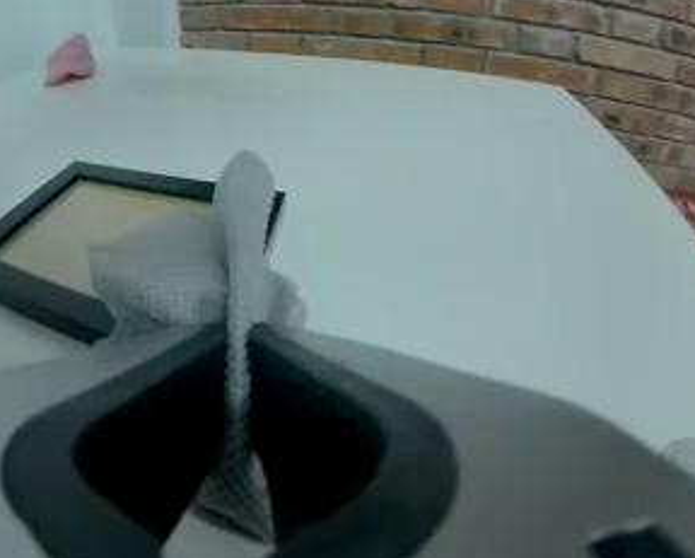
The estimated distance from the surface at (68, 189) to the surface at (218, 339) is 0.168 metres.
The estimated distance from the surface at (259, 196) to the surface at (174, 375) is 0.067 metres.
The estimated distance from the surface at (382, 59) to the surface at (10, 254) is 0.701 metres.
